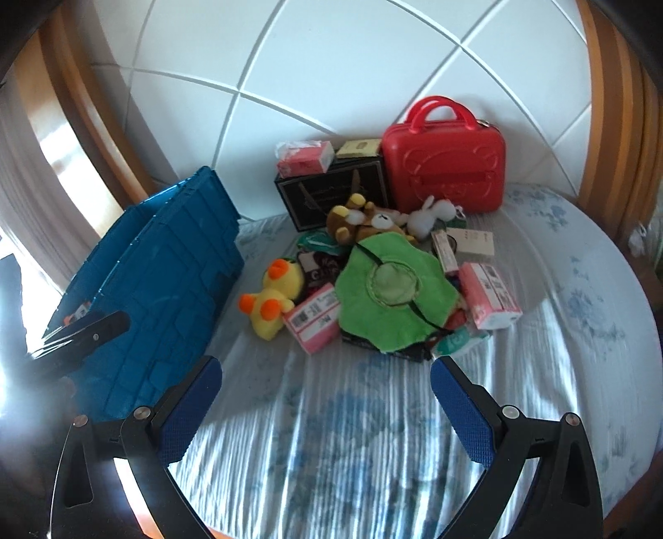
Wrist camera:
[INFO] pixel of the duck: x=276, y=297
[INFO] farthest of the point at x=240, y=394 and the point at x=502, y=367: the point at x=240, y=394
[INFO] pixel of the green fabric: x=394, y=290
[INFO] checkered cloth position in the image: can't see any checkered cloth
